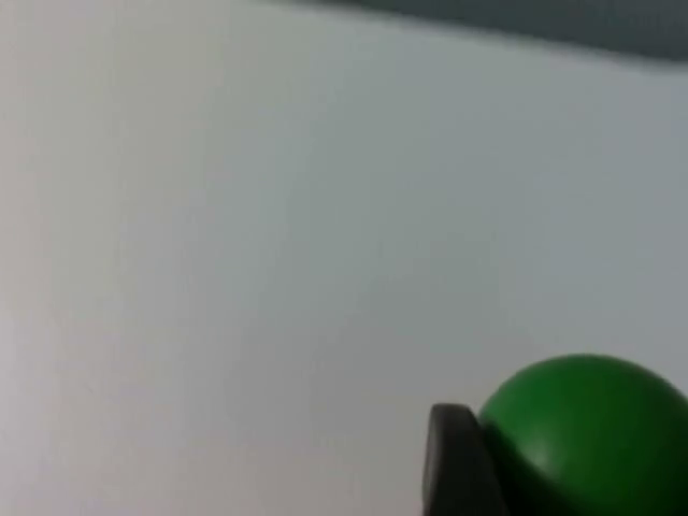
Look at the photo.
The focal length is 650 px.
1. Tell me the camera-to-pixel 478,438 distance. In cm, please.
10.3 cm.
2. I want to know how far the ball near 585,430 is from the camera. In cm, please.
That's 9.9 cm.
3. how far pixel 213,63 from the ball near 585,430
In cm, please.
Around 24.7 cm.
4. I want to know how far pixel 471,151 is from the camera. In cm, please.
The camera is 26.8 cm from pixel 471,151.
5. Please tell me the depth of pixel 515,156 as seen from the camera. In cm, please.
Approximately 26.5 cm.
